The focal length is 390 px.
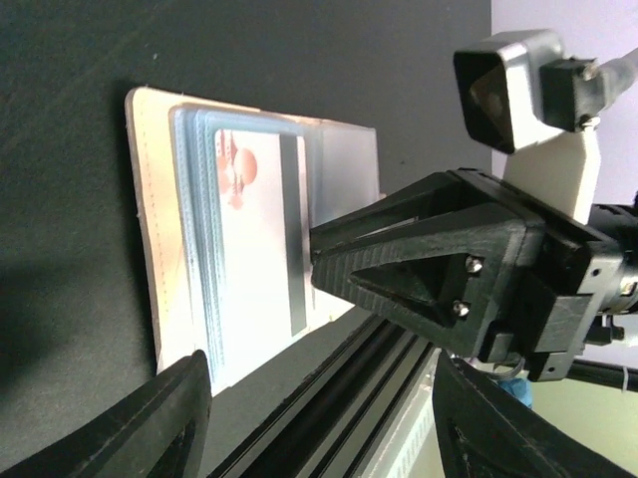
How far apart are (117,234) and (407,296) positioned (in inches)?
4.61

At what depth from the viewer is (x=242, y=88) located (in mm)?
151

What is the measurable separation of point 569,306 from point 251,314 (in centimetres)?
11.6

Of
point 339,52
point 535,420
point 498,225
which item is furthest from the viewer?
point 339,52

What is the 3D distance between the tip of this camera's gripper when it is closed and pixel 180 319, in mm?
54

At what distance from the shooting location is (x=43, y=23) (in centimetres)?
9.4

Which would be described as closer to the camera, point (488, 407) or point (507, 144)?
point (488, 407)

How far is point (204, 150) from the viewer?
12.6cm

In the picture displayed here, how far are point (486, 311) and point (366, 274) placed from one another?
0.051 metres

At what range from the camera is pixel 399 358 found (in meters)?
0.311

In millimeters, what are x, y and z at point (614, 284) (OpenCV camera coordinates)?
(126, 18, 165)

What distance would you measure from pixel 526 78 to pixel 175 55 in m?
0.121

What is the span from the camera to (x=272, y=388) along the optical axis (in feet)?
0.580

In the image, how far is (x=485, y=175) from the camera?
0.635 ft

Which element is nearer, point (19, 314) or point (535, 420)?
point (535, 420)

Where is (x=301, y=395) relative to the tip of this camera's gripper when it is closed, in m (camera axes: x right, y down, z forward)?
(-0.011, 0.051, 0.117)

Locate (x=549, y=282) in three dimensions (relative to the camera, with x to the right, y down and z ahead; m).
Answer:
(0.086, 0.015, 0.145)

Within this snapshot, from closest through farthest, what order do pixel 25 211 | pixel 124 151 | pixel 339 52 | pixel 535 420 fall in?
pixel 535 420, pixel 25 211, pixel 124 151, pixel 339 52

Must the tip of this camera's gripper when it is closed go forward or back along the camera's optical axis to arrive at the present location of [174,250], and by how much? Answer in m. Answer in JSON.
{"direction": "forward", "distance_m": 0.026}

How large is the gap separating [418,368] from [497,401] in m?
0.298

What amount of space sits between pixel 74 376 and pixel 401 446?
275 millimetres

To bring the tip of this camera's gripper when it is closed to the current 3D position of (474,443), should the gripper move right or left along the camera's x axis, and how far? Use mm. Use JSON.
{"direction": "right", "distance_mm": 29}

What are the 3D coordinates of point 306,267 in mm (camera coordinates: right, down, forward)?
(-6, 11, 177)

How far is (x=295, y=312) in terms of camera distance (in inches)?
6.79

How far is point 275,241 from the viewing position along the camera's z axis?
0.156m

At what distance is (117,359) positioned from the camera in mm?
113

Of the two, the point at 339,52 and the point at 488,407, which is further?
the point at 339,52
